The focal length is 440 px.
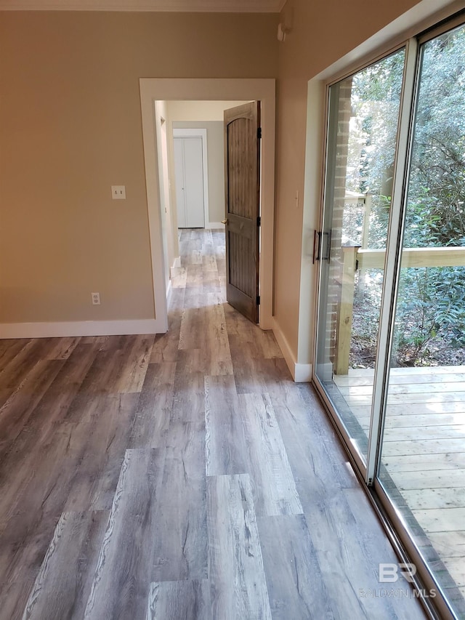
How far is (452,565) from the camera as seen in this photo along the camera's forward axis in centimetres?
155

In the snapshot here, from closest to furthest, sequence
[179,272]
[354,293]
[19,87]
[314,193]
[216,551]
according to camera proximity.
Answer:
[216,551] < [354,293] < [314,193] < [19,87] < [179,272]

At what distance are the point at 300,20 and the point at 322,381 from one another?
2.27 metres

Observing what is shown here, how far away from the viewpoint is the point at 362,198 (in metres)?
2.16

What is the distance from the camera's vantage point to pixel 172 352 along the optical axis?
143 inches

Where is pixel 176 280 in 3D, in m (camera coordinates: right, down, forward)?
(-0.74, -0.39, 5.84)

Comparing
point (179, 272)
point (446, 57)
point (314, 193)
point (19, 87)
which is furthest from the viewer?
point (179, 272)

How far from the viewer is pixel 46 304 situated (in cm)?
391

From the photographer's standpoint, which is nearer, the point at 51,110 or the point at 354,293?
the point at 354,293

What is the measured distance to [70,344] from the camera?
384 centimetres

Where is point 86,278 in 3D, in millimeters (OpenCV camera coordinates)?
(-1285, -281, 3871)

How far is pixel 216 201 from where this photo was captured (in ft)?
33.6

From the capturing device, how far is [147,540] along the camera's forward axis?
1837 mm

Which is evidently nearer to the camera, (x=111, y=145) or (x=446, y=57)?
(x=446, y=57)

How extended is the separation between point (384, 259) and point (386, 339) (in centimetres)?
34

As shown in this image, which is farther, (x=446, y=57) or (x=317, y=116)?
(x=317, y=116)

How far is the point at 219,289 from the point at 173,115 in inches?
123

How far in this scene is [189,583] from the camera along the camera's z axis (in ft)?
5.42

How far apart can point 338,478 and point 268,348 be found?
162 cm

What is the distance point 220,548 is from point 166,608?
12.3 inches

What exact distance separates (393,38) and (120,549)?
2.26 meters

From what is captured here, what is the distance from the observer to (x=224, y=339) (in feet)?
12.8

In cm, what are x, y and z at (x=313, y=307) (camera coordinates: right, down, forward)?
(54, -2, 295)
